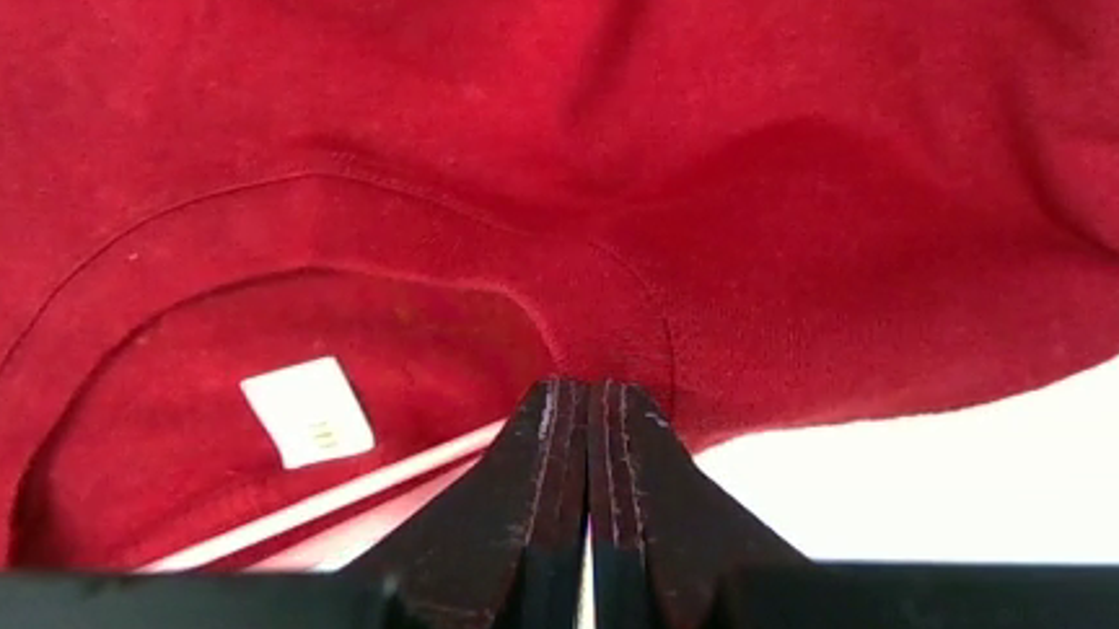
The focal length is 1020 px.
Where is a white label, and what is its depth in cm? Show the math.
Location: (306, 407)
Edge pixels: (286, 368), (331, 458)
Apparent span = √((331 - 286)² + (458 - 368)²) = 101 px
Physical span ≈ 2.4 cm
Depth = focal length × physical span / apparent span = 1020 × 2.4 / 101 = 24.2 cm
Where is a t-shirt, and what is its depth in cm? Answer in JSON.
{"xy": [749, 32], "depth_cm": 19.4}
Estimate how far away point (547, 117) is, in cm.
20.0
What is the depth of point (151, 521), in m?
0.24
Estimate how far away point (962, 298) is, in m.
0.20
